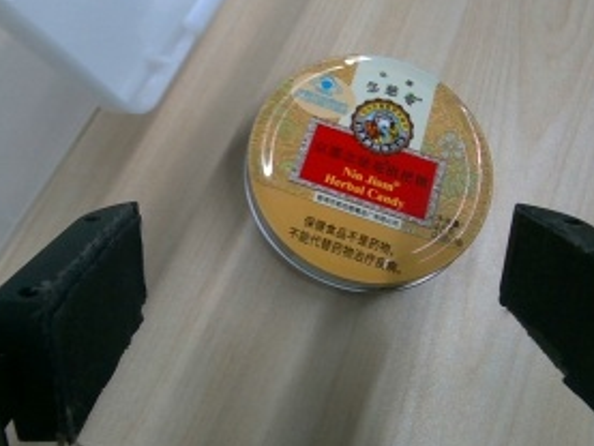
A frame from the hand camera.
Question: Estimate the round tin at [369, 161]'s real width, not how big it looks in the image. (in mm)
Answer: It measures about 70 millimetres.

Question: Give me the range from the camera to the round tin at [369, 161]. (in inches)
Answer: Looks like 5.2 inches.

